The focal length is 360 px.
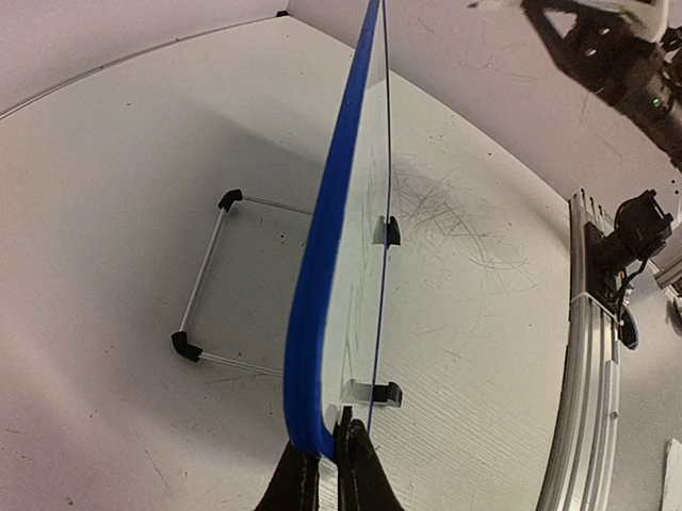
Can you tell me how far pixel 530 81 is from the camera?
561mm

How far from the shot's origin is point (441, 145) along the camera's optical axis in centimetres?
54.3

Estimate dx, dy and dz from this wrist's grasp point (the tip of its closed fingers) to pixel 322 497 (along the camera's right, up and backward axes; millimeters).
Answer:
(-7, -121, -118)

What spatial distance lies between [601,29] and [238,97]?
41.2cm

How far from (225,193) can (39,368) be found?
0.746 ft

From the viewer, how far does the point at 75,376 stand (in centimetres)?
19.7

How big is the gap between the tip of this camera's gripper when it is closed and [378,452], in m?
0.19

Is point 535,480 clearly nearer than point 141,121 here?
Yes

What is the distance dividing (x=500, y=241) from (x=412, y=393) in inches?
10.46

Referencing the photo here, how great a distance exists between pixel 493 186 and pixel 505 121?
20.6 centimetres

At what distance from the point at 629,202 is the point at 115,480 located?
0.69 metres

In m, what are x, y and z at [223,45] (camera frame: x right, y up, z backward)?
(-0.178, 0.333, -0.512)

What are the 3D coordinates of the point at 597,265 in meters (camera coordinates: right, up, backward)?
(0.431, -0.027, -0.482)

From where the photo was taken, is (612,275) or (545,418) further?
(612,275)

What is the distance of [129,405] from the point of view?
203 millimetres

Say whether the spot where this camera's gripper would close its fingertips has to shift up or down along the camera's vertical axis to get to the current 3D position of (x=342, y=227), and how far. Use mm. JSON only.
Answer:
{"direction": "up", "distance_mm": 56}

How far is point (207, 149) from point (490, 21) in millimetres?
555

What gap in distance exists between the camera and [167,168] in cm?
32.9

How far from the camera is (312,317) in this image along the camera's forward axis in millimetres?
61

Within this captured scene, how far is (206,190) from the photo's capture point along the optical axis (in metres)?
0.33

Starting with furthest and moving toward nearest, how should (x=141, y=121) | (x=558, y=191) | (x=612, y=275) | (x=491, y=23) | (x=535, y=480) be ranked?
(x=558, y=191)
(x=491, y=23)
(x=612, y=275)
(x=141, y=121)
(x=535, y=480)

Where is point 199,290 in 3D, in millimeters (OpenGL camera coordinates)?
(-104, -32, -272)

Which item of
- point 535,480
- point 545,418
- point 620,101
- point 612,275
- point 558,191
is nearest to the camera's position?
point 620,101

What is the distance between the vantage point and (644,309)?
0.52 metres

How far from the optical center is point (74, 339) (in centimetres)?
21.1

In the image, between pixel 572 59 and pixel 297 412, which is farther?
pixel 572 59

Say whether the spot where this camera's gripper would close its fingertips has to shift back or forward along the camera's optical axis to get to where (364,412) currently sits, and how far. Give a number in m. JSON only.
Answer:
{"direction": "forward", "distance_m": 0.160}
